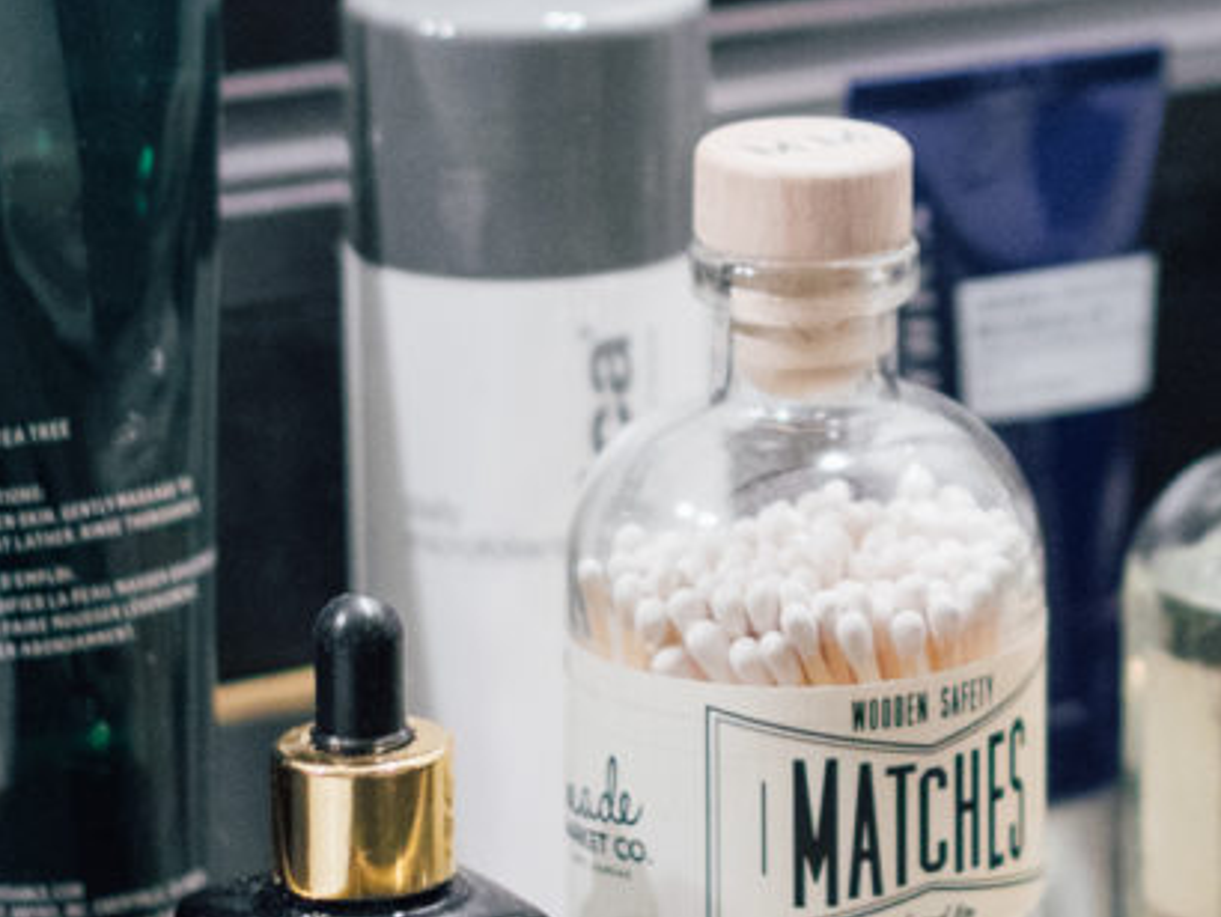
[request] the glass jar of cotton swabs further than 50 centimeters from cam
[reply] Yep
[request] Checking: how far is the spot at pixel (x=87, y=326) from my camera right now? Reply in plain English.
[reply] The spot at pixel (x=87, y=326) has a depth from the camera of 98.6 centimeters.
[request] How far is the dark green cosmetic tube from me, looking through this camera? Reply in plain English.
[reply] The dark green cosmetic tube has a depth from the camera of 98.4 centimeters.
